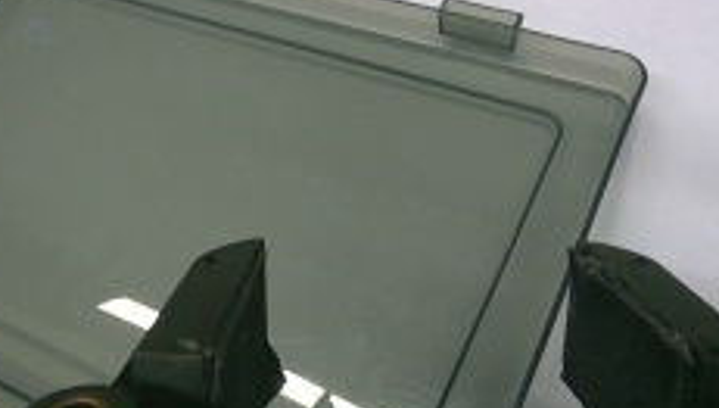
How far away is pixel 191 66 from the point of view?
19.2cm

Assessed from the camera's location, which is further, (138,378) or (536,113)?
(536,113)

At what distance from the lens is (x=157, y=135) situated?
0.599ft

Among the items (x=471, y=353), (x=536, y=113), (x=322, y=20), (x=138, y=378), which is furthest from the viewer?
(x=322, y=20)

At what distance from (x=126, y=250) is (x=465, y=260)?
8.3 centimetres

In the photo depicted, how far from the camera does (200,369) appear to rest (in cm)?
6.8

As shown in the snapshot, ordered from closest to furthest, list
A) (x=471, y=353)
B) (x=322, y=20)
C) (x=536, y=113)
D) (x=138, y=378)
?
(x=138, y=378)
(x=471, y=353)
(x=536, y=113)
(x=322, y=20)

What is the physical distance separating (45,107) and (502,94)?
127 mm

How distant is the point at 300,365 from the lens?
14.6 centimetres

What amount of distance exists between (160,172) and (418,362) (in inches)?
3.31

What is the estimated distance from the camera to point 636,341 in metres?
0.079

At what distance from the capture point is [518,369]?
0.138 m

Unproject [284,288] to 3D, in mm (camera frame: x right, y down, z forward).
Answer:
(-17, 19, 155)

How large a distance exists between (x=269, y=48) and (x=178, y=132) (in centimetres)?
3.4

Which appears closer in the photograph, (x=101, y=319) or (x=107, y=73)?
(x=101, y=319)

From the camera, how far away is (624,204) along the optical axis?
5.92 inches

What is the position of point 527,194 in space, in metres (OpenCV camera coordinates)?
(0.038, -0.002, 0.155)

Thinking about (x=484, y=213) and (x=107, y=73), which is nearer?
(x=484, y=213)

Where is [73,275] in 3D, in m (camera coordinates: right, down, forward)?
(-0.071, 0.018, 0.167)

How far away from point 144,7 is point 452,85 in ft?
0.320

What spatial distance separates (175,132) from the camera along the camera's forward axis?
18.2 centimetres

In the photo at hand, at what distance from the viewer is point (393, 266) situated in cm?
15.3
